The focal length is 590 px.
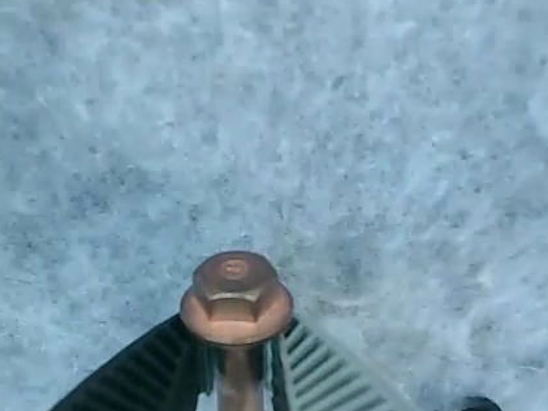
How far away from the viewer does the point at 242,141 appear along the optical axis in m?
0.12

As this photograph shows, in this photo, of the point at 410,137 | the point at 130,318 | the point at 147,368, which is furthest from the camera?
the point at 130,318

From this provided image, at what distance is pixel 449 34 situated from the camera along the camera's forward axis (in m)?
0.12

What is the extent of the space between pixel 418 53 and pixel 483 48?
12 millimetres

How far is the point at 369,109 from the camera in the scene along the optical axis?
121 mm

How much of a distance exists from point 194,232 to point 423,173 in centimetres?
5.2

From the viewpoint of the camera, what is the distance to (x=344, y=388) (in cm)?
9.8

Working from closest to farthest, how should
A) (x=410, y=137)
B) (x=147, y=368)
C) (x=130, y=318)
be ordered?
(x=147, y=368) < (x=410, y=137) < (x=130, y=318)

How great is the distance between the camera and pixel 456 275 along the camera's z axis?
0.14 meters

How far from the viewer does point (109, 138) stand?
122 mm

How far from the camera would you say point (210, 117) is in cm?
12.1

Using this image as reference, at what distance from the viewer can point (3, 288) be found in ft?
0.46

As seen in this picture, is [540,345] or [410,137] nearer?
[410,137]

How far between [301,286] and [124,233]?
0.04 metres

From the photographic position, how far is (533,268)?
14.2 cm

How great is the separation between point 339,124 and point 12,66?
2.59 inches

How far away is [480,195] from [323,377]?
0.06 metres

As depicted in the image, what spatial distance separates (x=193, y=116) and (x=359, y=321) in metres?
0.07

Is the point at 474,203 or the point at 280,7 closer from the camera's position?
the point at 280,7

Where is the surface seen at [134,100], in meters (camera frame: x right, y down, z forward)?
(-0.028, -0.021, 0.118)

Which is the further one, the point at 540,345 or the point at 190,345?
the point at 540,345

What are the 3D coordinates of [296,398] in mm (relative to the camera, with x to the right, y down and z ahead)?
(4, 33, 98)

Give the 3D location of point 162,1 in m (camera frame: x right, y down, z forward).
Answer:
(-0.021, -0.038, 0.110)
